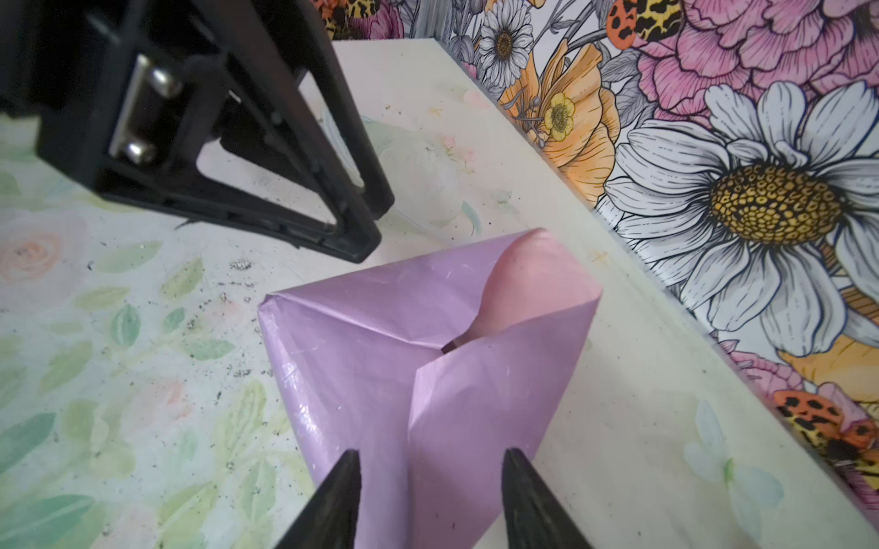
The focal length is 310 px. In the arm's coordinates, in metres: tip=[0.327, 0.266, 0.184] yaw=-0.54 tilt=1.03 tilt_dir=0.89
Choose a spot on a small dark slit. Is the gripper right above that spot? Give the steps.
Small dark slit: pixel (449, 346)
Spot straight below the gripper: (408, 473)
Offset right in the picture ≈ 0.012 m
Offset up in the picture ≈ 0.044 m
Picture right, in the arm's axes = (cos(yaw), sin(yaw)) = (cos(-0.54), sin(-0.54)) = (0.858, -0.514)
Picture up, in the arm's axes = (-sin(yaw), cos(yaw)) = (0.514, 0.858)
Move = offset right × picture right + offset up × picture up = 0.012 × (0.858, -0.514) + 0.044 × (0.514, 0.858) = (0.033, 0.032) m
Goal = tip + move = (0.327, 0.266) + (0.033, 0.032) = (0.360, 0.298) m
Length of the move = √(0.033² + 0.032²) = 0.046 m
Lined up (within 0.02 m)? 0.046 ≥ 0.02, so no
